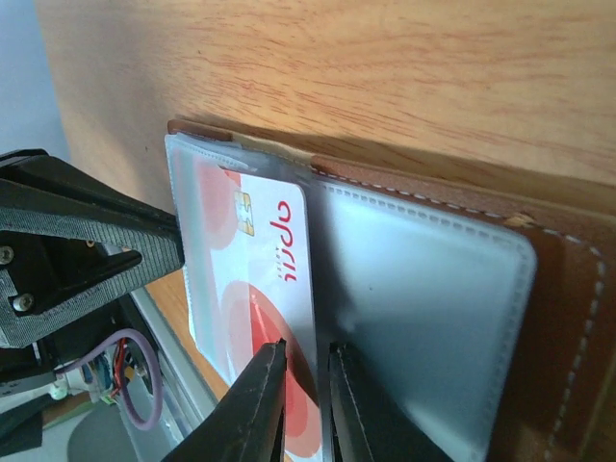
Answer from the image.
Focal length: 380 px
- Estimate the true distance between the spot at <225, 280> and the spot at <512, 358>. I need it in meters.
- Approximately 0.085 meters.
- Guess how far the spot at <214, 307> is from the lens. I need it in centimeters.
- Close to 13.9 centimeters.
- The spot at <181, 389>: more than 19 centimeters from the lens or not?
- Yes.
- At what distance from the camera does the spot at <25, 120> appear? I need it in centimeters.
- 51.9 centimeters.
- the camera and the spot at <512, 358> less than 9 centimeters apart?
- Yes.
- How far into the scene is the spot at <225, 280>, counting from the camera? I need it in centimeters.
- Depth: 12.2 centimeters.
